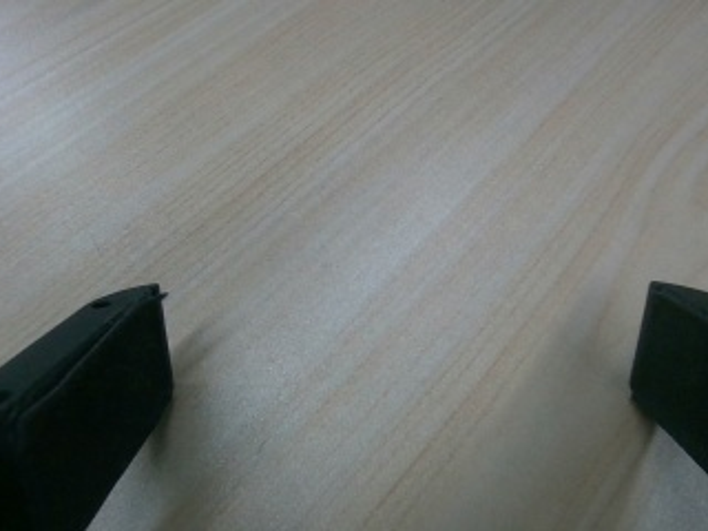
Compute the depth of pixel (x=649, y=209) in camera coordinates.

12.0 centimeters.

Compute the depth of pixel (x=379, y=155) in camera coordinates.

12.9 centimeters.

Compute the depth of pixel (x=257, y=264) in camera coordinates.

11.4 centimeters.

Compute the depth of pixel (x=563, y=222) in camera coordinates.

11.8 centimeters.

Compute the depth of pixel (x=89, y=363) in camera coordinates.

6.0 centimeters.

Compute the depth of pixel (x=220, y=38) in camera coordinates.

15.2 centimeters.

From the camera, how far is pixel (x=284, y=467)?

9.2 centimeters.

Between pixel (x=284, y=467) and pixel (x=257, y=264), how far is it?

4.6 centimeters.

